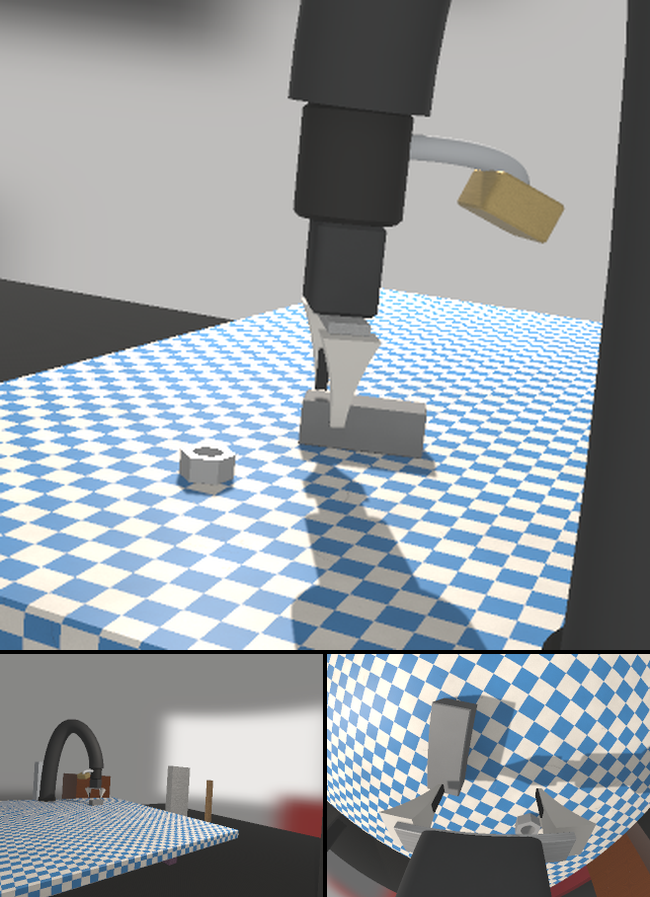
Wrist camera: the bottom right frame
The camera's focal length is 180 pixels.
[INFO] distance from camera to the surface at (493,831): 21.1 centimeters.
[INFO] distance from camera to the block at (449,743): 12.6 centimeters.
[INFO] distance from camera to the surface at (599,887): 83.3 centimeters.
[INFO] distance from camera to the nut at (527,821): 18.1 centimeters.
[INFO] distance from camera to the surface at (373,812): 22.6 centimeters.
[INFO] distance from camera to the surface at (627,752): 14.2 centimeters.
